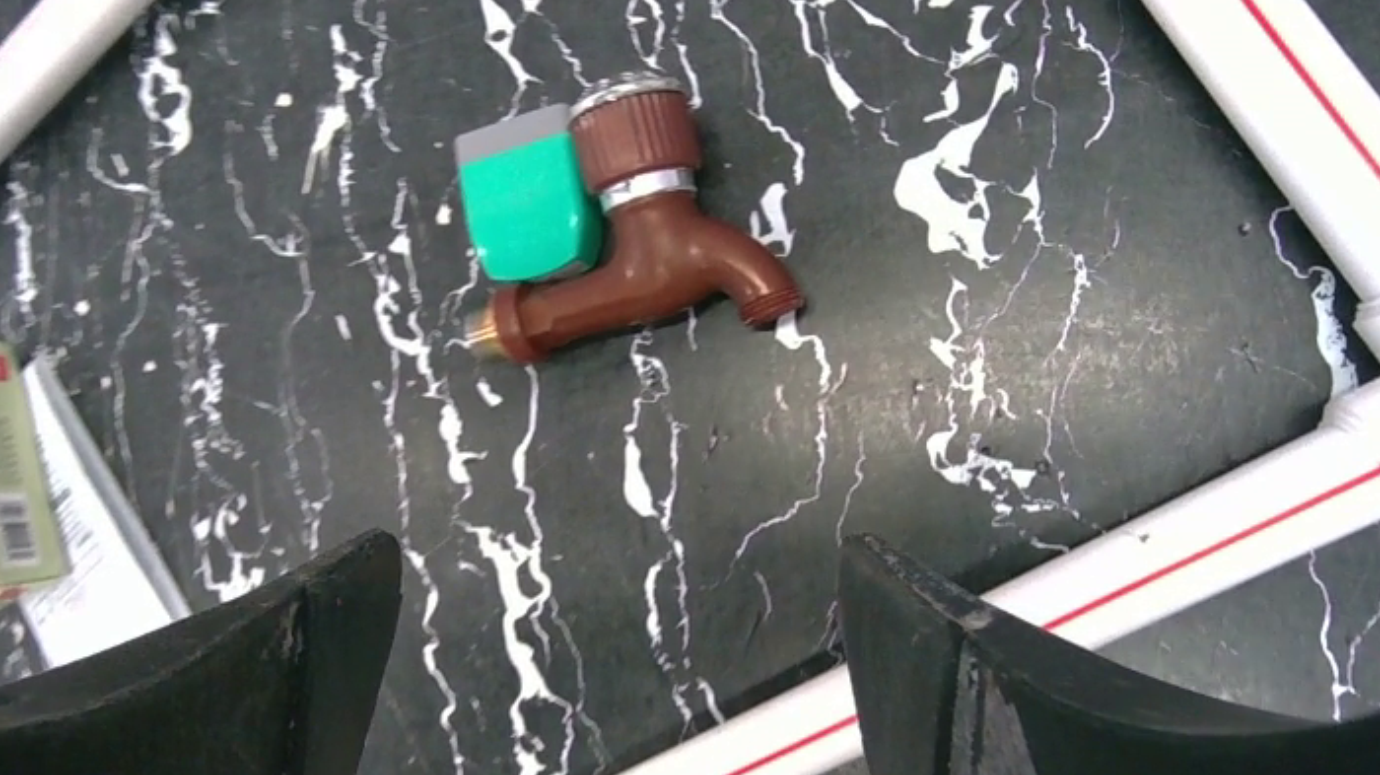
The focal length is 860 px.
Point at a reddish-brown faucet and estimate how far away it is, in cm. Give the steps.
Location: (685, 259)
Edge pixels: (600, 85), (636, 323)
Apparent span = sqrt((636 - 600)^2 + (323 - 85)^2) = 241 px
True span ≈ 7.0 cm
Depth = focal length * true span / apparent span = 860 * 7.0 / 241 = 25.0 cm
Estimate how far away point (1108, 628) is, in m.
0.220
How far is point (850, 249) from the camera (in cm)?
26.2
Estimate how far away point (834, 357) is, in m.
0.264
